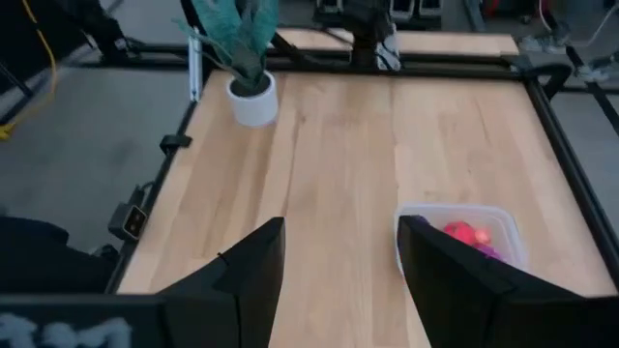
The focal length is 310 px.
the tub at (474, 230) approach depth from the jaw tips: 12.3 inches
gripper-frame in-plane end effector move to the tub at (474, 230): 9.2 inches to the right, 7.3 inches down
